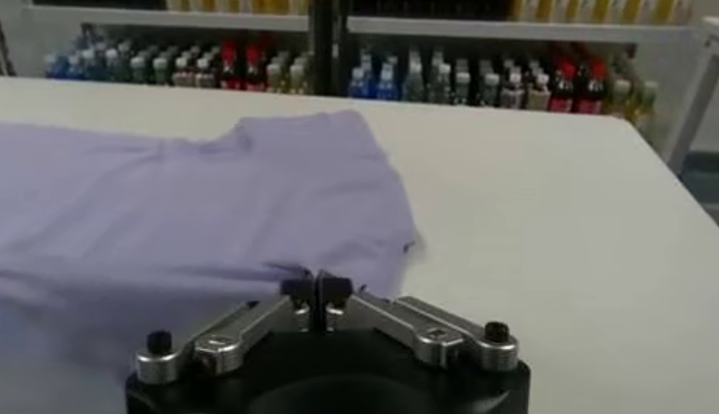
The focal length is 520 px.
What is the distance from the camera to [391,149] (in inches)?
22.89

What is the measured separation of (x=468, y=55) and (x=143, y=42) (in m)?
1.075

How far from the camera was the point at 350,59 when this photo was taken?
1.527 meters

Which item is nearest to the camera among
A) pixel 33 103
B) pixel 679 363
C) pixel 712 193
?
pixel 679 363

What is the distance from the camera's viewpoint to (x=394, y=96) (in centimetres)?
150.9

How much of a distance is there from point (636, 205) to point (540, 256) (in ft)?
0.465

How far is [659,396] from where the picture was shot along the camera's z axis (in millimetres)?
317

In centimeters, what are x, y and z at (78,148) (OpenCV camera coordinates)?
(-31.8, -6.6, 55.9)

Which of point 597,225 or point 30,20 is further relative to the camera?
point 30,20

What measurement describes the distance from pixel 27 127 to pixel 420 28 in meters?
1.067

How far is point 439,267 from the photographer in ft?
1.342

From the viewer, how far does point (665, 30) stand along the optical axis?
1364mm

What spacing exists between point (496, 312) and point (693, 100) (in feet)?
3.885

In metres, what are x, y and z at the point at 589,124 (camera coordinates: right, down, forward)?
(0.286, -0.102, 0.656)

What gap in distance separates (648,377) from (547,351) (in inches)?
2.34

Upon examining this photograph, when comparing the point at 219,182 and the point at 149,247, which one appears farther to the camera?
the point at 219,182

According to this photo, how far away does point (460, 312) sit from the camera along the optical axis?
36.8 cm

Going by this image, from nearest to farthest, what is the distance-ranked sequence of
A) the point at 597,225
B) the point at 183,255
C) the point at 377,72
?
1. the point at 183,255
2. the point at 597,225
3. the point at 377,72

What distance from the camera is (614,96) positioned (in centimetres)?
146.6

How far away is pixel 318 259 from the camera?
0.407 m

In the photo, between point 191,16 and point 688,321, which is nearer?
point 688,321

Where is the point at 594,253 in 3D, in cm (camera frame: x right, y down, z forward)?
(19.2, 3.8, 43.3)

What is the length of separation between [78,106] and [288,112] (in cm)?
28.2
